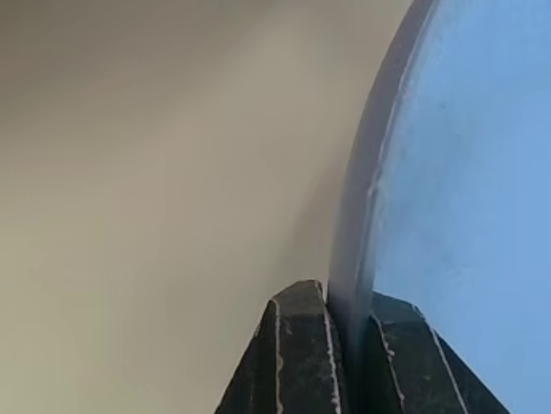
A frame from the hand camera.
Guess how far the surface at (510, 360) is from the lens. (in cm)
=> 13.5 cm.
Guess how far the surface at (384, 120) is from the lens. (in cm)
=> 8.4 cm.
Guess how far the surface at (471, 101) is from the lens. (in cm)
=> 12.5 cm.
Guess how far the surface at (342, 221) is from the lens. (in cm)
=> 8.8 cm.
Guess how far the surface at (401, 50) is from the lens. (in cm)
=> 9.3 cm.
Guess how far the surface at (348, 286) is from the lens. (in cm)
=> 8.0 cm.
Compute the norm of the vector from the surface at (348, 286) to the surface at (313, 291). (in cm)
=> 0.8 cm.
